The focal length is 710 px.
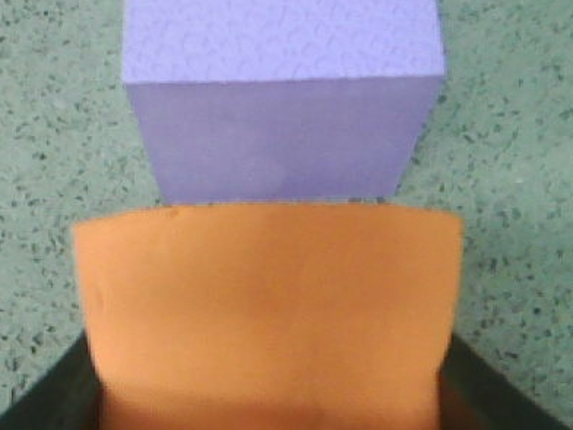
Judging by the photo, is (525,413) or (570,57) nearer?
(525,413)

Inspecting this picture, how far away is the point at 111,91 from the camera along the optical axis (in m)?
0.198

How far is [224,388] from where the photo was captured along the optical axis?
96 millimetres

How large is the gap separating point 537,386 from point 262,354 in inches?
3.90

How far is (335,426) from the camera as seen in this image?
9.7cm

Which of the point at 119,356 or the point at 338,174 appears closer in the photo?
the point at 119,356

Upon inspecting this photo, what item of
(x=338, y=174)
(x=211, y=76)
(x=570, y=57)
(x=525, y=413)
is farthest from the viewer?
(x=570, y=57)

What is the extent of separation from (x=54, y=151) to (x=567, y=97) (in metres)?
0.140

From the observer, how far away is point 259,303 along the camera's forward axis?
3.77 inches

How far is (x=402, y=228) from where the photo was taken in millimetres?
99

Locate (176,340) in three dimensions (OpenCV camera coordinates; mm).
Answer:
(-15, 17, 96)

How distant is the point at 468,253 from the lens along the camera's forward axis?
183 mm

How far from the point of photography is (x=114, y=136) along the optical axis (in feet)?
0.633

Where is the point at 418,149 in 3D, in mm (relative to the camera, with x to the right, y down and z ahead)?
(35, -17, 193)

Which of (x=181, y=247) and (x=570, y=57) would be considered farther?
(x=570, y=57)

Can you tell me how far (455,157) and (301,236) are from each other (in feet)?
0.351

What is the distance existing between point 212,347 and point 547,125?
0.446 ft

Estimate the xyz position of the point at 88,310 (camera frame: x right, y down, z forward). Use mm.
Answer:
(-28, 13, 99)

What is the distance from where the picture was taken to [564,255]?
18.3cm

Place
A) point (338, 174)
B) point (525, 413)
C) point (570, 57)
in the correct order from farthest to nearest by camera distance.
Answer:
point (570, 57)
point (338, 174)
point (525, 413)

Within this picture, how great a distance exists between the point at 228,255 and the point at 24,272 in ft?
0.332

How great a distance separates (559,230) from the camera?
0.186 metres

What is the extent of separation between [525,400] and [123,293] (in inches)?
2.13
